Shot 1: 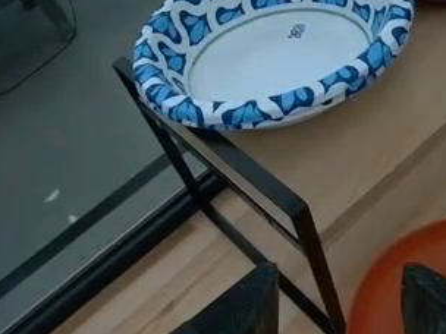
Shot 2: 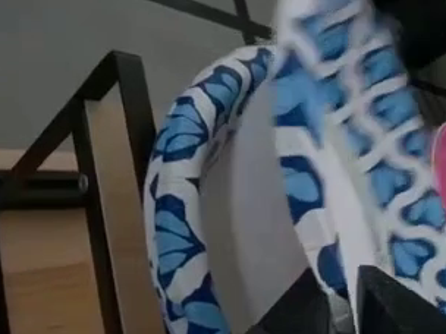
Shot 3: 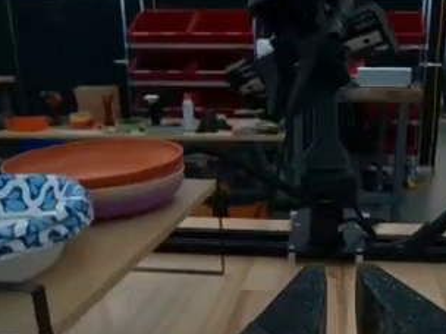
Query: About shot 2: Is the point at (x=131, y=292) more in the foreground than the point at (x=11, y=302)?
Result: yes
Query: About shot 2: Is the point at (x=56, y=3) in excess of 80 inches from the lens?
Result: no
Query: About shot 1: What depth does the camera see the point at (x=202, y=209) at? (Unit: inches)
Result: The estimated depth of the point at (x=202, y=209) from the camera is 18.8 inches.
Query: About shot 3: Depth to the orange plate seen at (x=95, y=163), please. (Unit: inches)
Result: Relative to the camera, the orange plate seen at (x=95, y=163) sits at a depth of 23.7 inches.
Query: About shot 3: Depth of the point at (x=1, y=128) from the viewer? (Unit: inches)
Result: The point at (x=1, y=128) has a depth from the camera of 152.7 inches.
